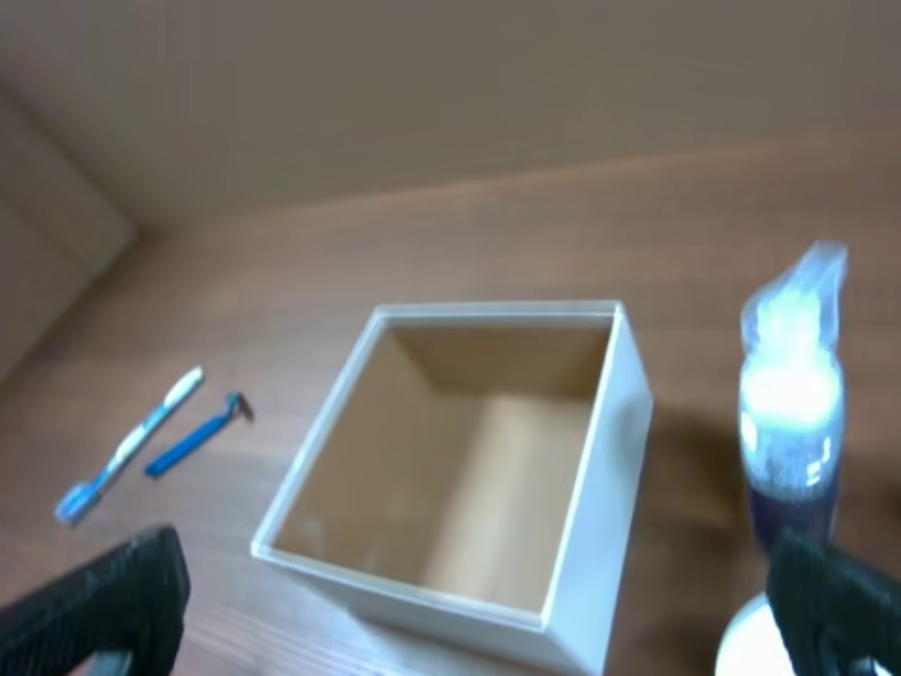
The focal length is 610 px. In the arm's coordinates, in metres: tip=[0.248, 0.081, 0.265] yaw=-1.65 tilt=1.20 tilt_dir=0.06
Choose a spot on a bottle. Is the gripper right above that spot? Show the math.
Bottle: pixel (793, 384)
Going straight down, the gripper lands: below the image
Error right in the image ≈ 0.081 m
Error up in the image ≈ 0.120 m
Image right, in the arm's axes = (cos(yaw), sin(yaw)) = (cos(-1.65), sin(-1.65)) = (-0.079, -0.997)
Image up, in the arm's axes = (-sin(yaw), cos(yaw)) = (0.997, -0.079)
Move = error right × image right + error up × image up = 0.081 × (-0.079, -0.997) + 0.120 × (0.997, -0.079) = (0.113, -0.090) m
Target = tip + move = (0.248, 0.081) + (0.113, -0.090) = (0.361, -0.009) m
Distance to move = √(0.113² + (-0.090)²) = 0.144 m
Lined up (within 0.02 m)? 0.144 ≥ 0.02, so no
